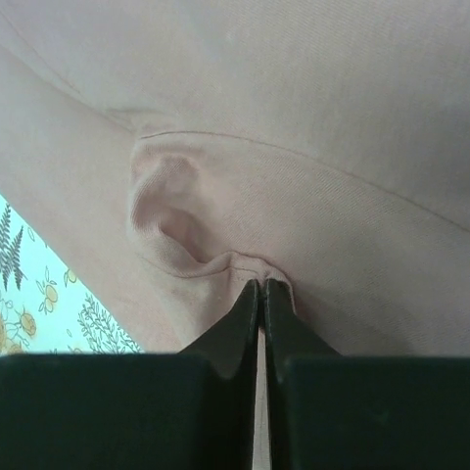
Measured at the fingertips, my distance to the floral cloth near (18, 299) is 217 mm.
